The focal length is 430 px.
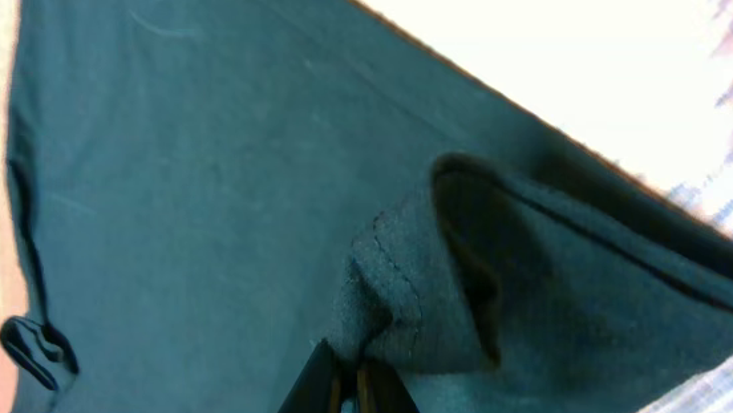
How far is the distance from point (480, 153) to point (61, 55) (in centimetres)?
25.0

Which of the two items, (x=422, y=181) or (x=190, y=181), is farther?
(x=190, y=181)

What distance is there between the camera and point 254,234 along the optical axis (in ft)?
0.633

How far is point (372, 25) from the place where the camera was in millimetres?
140

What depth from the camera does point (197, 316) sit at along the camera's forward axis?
0.759 feet

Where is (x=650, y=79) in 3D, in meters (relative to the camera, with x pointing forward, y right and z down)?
(0.110, 0.071, -0.032)

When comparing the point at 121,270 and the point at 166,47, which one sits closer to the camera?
the point at 166,47

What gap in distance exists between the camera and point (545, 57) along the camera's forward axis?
0.120 meters

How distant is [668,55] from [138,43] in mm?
214

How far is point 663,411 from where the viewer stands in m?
0.124

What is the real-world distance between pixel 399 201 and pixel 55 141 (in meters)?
0.245

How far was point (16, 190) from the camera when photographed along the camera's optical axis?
0.298 metres

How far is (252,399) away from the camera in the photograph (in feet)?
0.734

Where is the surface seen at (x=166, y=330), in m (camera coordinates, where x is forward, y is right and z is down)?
(0.252, -0.119, 0.074)

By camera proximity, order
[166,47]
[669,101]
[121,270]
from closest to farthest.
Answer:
1. [669,101]
2. [166,47]
3. [121,270]

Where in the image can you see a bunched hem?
(460, 284)

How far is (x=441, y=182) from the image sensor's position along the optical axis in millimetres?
133

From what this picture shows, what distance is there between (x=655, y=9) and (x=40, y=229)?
377mm
